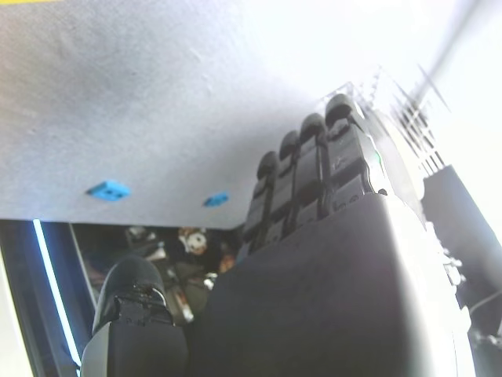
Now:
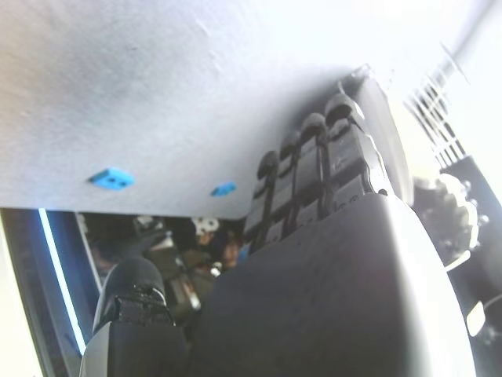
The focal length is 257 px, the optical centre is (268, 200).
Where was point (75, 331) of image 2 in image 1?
[69, 342]
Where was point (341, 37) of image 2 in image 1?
[324, 59]
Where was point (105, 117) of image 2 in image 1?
[105, 134]
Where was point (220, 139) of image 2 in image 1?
[213, 152]
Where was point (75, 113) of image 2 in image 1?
[77, 131]
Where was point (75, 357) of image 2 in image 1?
[70, 368]
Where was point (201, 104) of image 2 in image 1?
[195, 121]
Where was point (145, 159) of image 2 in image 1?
[141, 172]
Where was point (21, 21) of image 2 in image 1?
[34, 52]
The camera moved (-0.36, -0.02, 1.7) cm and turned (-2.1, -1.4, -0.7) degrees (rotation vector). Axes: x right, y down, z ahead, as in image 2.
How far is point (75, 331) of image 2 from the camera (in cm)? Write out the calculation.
Match in image 1: (69, 342)
Lens distortion: small
Corrected for the turn = (69, 342) rotated by (2.1, 1.4, 0.7) degrees = (81, 325)
Parallax in x = 81 - 75 = 6 px, too small to triangulate
Depth by eye ≈ 45.2 cm
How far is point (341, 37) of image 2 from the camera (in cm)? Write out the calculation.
Match in image 1: (324, 59)
Lens distortion: small
Corrected for the turn = (324, 59) rotated by (2.1, 1.4, 0.7) degrees = (334, 46)
Parallax in y = 46 - 37 = 9 px, too small to triangulate
Depth by eye ≈ 25.6 cm
